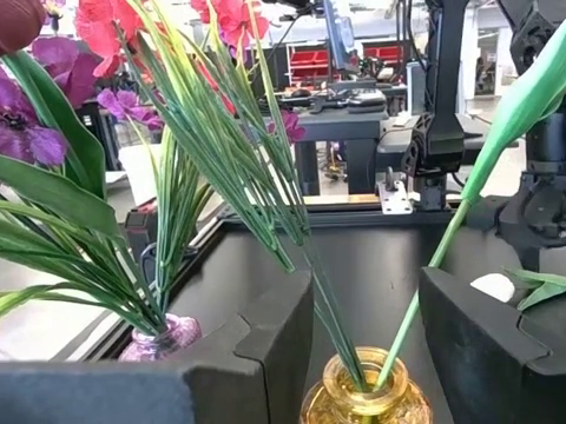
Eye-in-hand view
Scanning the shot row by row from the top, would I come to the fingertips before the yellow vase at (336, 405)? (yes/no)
Yes.
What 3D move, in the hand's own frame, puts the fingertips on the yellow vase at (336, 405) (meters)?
left: 0.009 / down: 0.107 / forward: 0.057
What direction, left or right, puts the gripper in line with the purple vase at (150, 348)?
left
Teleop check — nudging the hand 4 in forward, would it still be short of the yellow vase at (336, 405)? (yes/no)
No.
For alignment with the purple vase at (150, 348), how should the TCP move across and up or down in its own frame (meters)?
left: 0.143 / down: 0.128
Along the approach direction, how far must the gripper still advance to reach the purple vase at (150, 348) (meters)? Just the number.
0.128
